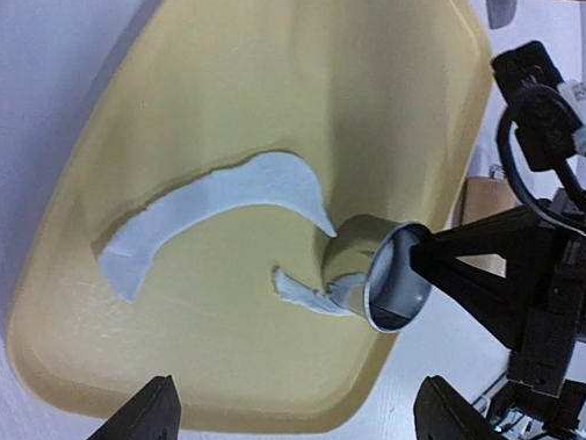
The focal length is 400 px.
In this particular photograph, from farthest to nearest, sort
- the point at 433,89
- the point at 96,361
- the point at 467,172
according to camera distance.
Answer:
the point at 467,172 → the point at 433,89 → the point at 96,361

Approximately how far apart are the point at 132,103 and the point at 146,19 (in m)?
0.034

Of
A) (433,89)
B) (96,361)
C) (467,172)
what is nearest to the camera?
(96,361)

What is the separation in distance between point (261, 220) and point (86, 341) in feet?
0.313

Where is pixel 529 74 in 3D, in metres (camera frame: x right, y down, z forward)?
(0.094, -0.056, 0.130)

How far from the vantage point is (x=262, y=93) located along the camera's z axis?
16.9 centimetres

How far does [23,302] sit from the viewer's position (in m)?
0.125

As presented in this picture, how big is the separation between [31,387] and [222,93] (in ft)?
0.487

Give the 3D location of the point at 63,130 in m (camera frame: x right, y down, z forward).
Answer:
(-0.083, -0.031, 0.124)

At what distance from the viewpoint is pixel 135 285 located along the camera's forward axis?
0.495ft

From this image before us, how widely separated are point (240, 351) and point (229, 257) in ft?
0.171

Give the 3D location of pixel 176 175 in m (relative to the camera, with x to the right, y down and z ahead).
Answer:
(-0.047, -0.017, 0.154)

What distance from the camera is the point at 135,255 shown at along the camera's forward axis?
0.148 metres

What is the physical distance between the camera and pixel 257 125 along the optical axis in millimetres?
170

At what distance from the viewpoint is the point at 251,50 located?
0.525 ft

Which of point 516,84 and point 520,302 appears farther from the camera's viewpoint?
point 520,302

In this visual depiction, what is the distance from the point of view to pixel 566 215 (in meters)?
0.137

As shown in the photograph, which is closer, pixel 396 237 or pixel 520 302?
pixel 520 302

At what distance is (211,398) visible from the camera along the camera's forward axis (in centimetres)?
18.7

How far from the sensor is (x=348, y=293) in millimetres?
198

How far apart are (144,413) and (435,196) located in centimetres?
23.9

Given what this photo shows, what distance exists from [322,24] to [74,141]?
127 mm

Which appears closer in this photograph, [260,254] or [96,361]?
[96,361]
